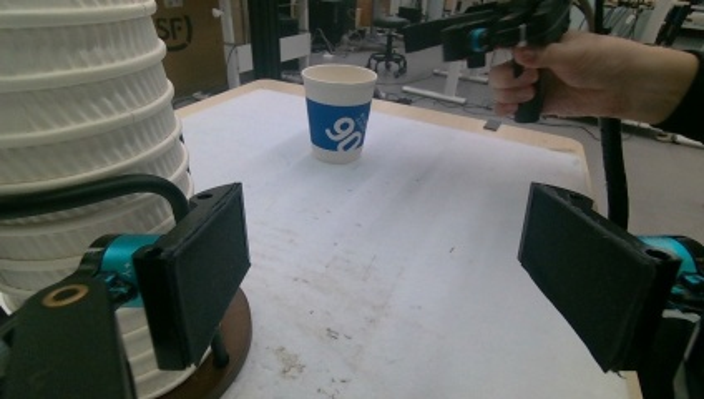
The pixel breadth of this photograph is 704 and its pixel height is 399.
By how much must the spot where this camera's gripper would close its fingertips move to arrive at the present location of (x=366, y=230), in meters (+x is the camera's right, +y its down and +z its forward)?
(0.002, 0.019, 0.193)

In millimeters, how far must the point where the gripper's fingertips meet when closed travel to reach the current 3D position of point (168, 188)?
74

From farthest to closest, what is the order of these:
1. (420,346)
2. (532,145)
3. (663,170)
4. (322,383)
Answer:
1. (663,170)
2. (532,145)
3. (420,346)
4. (322,383)

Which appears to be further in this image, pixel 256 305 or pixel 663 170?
pixel 663 170

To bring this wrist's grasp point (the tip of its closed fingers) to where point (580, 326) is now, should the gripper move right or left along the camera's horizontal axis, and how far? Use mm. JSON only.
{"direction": "right", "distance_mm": 41}

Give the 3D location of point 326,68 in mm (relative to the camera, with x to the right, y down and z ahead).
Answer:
(-29, -144, 399)

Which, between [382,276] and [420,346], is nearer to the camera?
[420,346]

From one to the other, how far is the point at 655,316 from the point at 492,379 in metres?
0.158

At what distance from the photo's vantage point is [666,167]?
6.733 feet

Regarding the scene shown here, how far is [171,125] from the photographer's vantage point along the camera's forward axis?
137 millimetres

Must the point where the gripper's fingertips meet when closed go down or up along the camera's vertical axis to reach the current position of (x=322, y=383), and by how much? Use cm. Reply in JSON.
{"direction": "down", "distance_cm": 9.1}

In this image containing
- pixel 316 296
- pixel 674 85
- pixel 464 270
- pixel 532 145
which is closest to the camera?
pixel 316 296

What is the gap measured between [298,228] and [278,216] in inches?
0.97

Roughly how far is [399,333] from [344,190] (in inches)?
6.68

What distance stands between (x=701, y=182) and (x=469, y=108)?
1.332 metres

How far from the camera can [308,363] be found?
0.664 ft

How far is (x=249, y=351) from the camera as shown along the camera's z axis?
0.677ft

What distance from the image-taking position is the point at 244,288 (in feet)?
0.805

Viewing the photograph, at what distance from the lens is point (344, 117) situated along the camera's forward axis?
368mm

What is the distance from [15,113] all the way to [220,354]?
138 mm

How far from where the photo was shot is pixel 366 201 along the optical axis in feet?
1.130

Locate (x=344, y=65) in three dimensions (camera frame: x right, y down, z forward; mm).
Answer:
(-9, -149, 401)

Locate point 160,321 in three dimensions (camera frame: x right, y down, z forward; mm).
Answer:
(-35, 23, 66)

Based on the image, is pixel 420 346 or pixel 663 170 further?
pixel 663 170

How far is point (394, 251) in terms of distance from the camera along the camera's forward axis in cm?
28.5

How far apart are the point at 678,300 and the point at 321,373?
17.2 centimetres

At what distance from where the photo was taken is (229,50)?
214.2 cm
